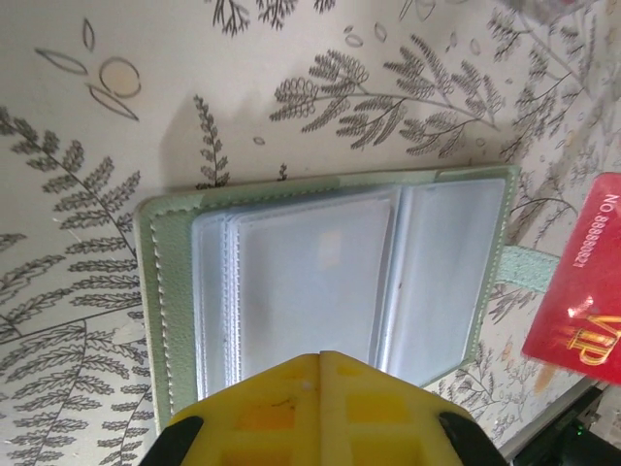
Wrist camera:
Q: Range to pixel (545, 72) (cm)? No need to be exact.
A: 17 cm
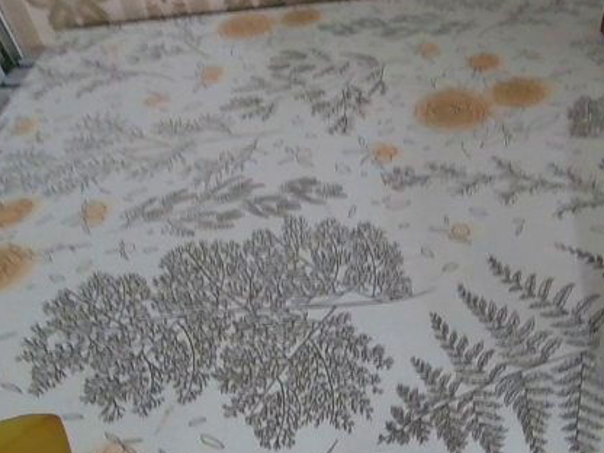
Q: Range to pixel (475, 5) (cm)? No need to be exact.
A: 39 cm
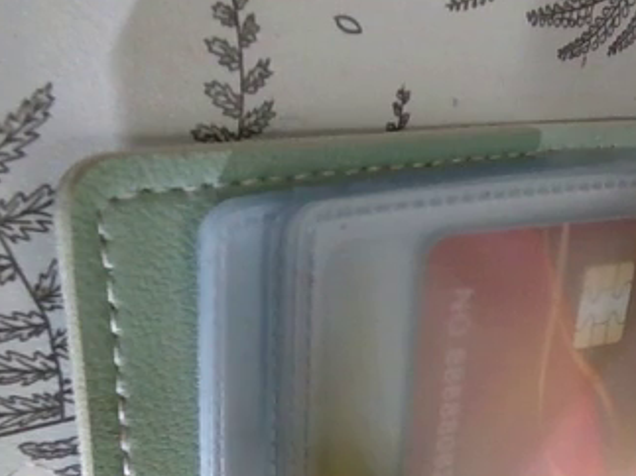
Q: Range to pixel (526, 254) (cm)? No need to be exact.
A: 9 cm
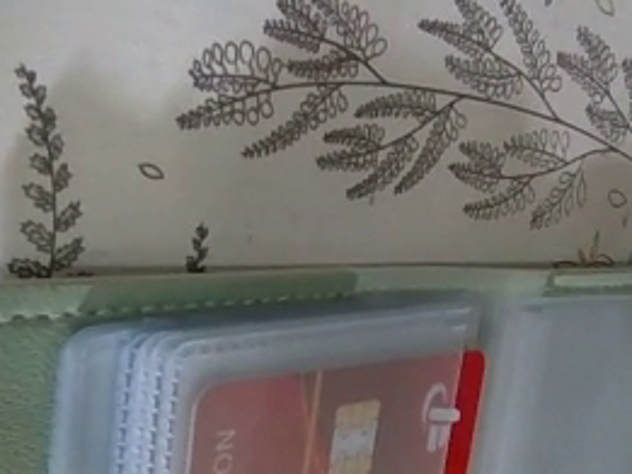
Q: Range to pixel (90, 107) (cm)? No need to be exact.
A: 11 cm
